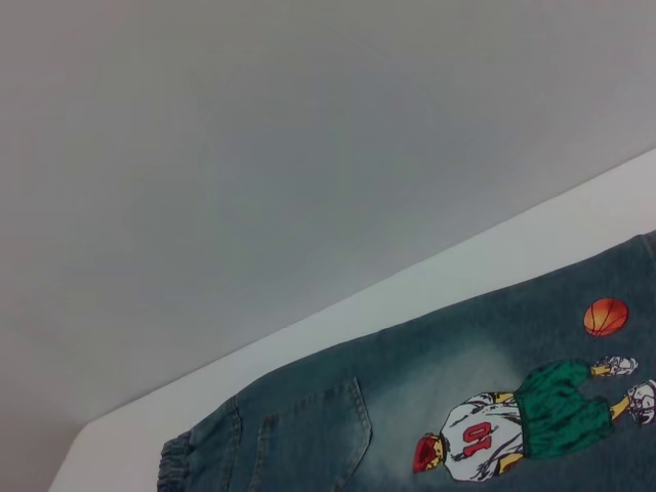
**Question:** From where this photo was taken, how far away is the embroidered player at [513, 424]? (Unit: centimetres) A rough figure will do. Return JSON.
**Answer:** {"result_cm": 38}

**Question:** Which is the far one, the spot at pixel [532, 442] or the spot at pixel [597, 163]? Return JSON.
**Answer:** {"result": "spot at pixel [597, 163]"}

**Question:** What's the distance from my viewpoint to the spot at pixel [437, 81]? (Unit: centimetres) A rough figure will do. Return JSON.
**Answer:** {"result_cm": 45}

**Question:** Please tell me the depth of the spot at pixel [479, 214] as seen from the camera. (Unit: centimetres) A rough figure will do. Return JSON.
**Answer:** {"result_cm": 53}

